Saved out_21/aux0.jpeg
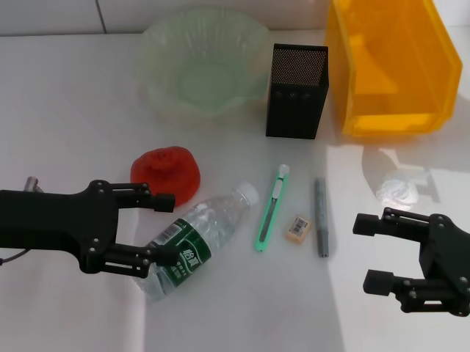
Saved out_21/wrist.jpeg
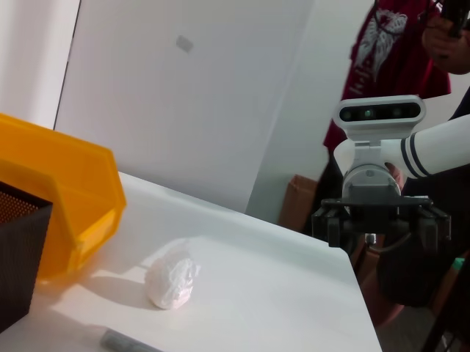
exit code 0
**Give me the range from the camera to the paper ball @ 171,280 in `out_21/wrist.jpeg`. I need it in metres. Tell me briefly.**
Depth: 0.476 m.

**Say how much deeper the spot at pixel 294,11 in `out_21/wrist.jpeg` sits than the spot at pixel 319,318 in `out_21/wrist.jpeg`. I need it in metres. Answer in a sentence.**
The gap is 0.218 m.

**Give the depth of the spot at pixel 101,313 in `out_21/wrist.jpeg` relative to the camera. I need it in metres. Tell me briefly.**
0.434 m.

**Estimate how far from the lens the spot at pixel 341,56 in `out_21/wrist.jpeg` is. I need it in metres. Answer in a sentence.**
I'd say 2.130 m.

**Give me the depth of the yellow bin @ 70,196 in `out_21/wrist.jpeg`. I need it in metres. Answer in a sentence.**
The yellow bin @ 70,196 in `out_21/wrist.jpeg` sits about 0.537 m away.

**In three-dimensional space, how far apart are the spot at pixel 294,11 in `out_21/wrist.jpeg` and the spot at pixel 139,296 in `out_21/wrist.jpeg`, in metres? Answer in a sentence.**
It's about 0.548 m.

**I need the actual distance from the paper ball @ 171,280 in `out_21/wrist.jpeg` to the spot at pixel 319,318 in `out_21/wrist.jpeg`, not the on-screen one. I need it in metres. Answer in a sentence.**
They're about 0.201 m apart.

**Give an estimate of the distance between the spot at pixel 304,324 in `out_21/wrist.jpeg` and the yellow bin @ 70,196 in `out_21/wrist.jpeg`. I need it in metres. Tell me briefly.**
0.316 m or so.

